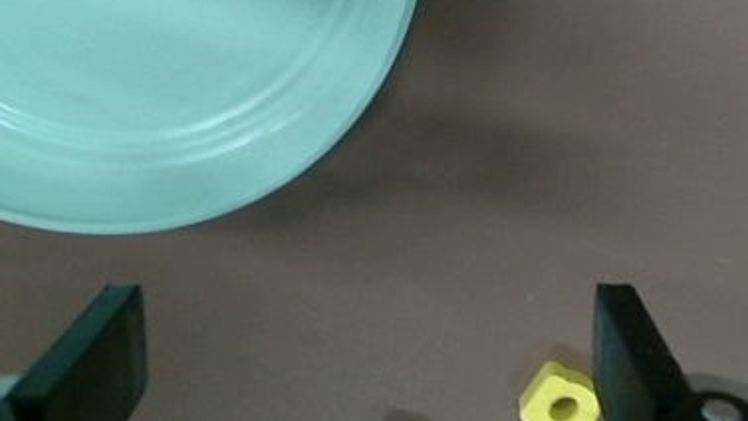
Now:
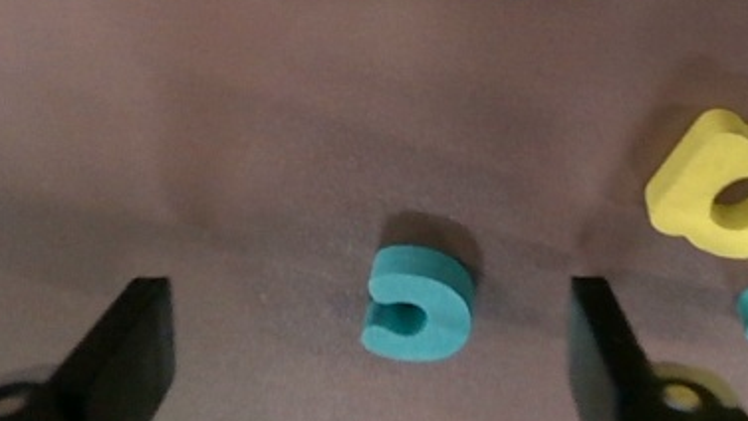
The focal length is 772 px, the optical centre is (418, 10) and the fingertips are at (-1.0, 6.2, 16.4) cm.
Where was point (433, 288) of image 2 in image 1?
out of view
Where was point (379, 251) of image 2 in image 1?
out of view
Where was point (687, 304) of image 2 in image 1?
out of view
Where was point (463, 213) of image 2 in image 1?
[427, 411]
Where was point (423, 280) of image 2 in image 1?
out of view
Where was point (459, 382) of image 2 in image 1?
out of view
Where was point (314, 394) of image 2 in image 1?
out of view
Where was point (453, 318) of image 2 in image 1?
out of view
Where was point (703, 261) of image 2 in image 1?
out of view
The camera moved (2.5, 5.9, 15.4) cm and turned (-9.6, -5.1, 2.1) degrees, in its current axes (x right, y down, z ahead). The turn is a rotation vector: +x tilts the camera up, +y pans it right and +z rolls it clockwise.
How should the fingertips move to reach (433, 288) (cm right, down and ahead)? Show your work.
Same point in image 1: out of view, so can't triangulate
Depth by eye ≈ 14.6 cm
Right of the camera = (x − centre x) × depth ÷ focal length = (433 − 418) × 14.6 ÷ 772 = 0.3 cm
Down from the camera = (y − centre y) × depth ÷ focal length = (288 − 10) × 14.6 ÷ 772 = 5.3 cm
From the fingertips = (right, down, depth) − fingertips = (0.3, 5.3, 14.6) − (-1.0, 6.2, 16.4) = (1.3, -0.9, -1.8) cm
Between the fingers? maybe
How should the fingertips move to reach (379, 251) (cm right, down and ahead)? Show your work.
Same point in image 1: out of view, so can't triangulate
Depth by eye ≈ 15.1 cm
Right of the camera = (x − centre x) × depth ÷ focal length = (379 − 418) × 15.1 ÷ 772 = -0.8 cm
Down from the camera = (y − centre y) × depth ÷ focal length = (251 − 10) × 15.1 ÷ 772 = 4.7 cm
From the fingertips = (right, down, depth) − fingertips = (-0.8, 4.7, 15.1) − (-1.0, 6.2, 16.4) = (0.2, -1.5, -1.3) cm
Between the fingers? maybe
